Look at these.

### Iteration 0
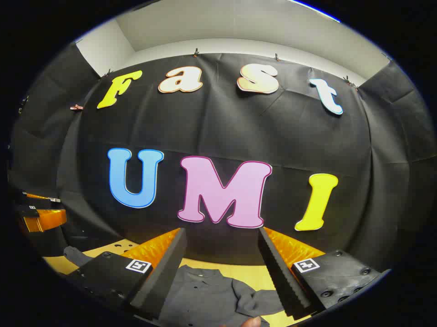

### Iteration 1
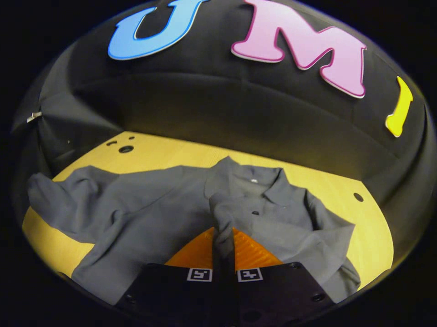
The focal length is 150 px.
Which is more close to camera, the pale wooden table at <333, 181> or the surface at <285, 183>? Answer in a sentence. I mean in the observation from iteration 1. The surface at <285, 183> is the nearer one.

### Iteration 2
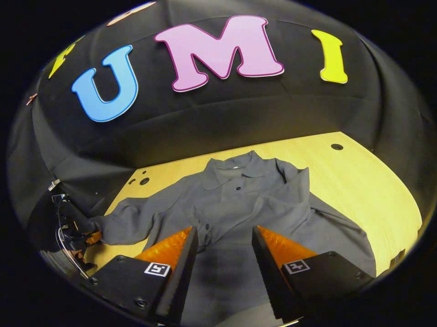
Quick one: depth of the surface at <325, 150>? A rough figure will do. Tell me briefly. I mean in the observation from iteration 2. Maybe 18 in.
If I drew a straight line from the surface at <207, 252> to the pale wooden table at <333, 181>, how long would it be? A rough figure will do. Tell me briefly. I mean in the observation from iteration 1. About 21 in apart.
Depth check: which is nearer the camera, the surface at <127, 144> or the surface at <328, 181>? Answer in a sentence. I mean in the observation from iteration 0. I'd say the surface at <328, 181>.
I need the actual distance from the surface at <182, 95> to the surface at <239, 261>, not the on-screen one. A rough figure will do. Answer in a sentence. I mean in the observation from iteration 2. I get 21 in.
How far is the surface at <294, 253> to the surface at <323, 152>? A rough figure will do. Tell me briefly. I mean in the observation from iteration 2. About 20 in, straight-line.
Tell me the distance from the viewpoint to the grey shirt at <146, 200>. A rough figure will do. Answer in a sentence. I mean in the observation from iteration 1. It's about 10 in away.
